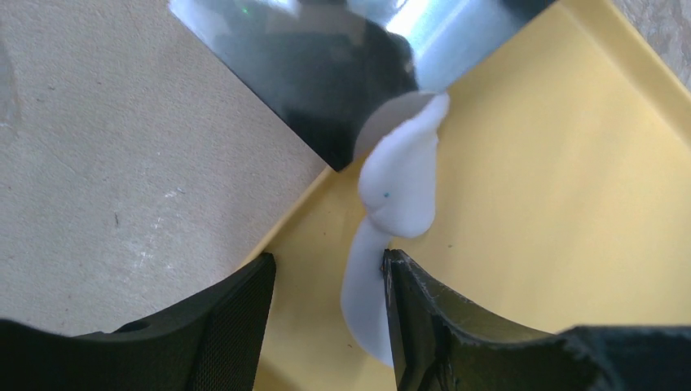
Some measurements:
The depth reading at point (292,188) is 15.2 centimetres.
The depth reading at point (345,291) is 15.6 centimetres.
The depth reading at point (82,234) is 14.5 centimetres.
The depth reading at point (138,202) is 14.6 centimetres.
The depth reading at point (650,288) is 17.3 centimetres.
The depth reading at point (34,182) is 14.1 centimetres.
